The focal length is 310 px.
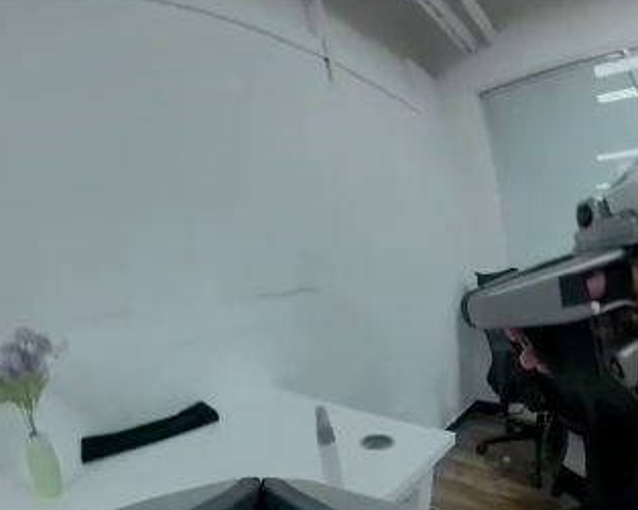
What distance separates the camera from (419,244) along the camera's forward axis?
1670mm

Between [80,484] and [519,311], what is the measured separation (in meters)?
0.71

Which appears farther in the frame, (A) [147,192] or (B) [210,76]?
(B) [210,76]

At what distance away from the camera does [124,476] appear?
400 millimetres

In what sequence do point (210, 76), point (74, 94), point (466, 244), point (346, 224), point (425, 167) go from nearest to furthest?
point (74, 94) < point (210, 76) < point (346, 224) < point (425, 167) < point (466, 244)

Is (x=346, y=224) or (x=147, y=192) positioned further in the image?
(x=346, y=224)

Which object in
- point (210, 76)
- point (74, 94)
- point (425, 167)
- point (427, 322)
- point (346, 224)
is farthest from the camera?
point (425, 167)

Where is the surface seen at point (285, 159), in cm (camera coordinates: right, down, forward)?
(-11.3, -34.4, 111.0)

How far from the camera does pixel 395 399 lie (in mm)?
1360

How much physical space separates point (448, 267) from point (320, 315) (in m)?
1.14

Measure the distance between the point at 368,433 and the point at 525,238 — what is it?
195.0 cm

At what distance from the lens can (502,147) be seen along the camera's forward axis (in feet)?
6.70

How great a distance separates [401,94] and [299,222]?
127.8 centimetres

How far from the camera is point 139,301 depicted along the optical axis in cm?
67.6

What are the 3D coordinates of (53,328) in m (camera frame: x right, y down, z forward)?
(-0.593, 0.137, 0.520)

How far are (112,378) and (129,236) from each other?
14.31 inches

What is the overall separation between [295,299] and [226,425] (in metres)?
0.49

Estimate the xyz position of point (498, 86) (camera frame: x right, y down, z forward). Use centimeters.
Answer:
(124.8, -119.8, 200.7)

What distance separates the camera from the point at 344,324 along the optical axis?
3.855ft

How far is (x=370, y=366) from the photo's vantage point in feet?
4.12

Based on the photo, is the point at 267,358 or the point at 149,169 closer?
the point at 149,169

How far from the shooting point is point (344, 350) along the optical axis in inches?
45.42

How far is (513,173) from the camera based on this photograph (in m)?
2.00
